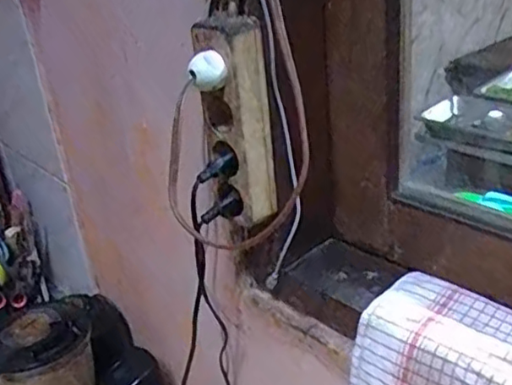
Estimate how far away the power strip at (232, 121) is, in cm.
59.4
